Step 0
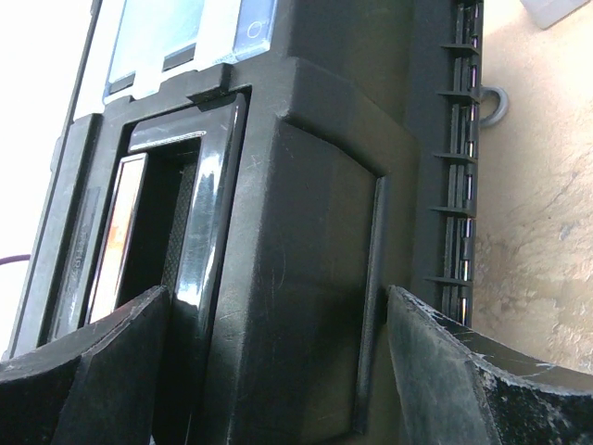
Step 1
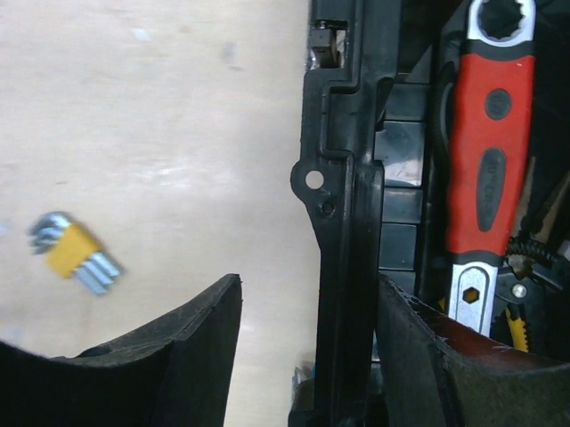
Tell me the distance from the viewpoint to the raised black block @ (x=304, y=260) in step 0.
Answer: 13.1 centimeters
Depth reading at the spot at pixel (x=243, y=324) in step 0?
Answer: 11.7 centimeters
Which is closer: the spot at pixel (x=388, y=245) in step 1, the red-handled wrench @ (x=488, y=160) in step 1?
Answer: The red-handled wrench @ (x=488, y=160) in step 1
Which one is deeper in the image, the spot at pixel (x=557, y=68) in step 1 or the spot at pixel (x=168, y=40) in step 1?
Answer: The spot at pixel (x=168, y=40) in step 1
